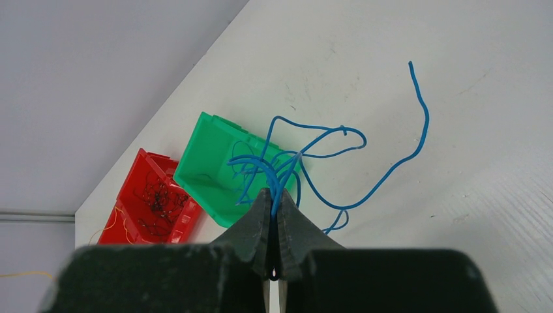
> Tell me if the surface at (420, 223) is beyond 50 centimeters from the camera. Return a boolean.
false
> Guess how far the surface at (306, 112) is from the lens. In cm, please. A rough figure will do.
about 42 centimeters
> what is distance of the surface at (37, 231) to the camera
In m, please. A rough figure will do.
about 0.85 meters
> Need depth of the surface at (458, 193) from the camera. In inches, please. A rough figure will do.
about 11 inches
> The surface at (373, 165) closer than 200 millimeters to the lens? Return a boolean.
false
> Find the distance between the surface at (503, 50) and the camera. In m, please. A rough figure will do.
about 0.28 meters
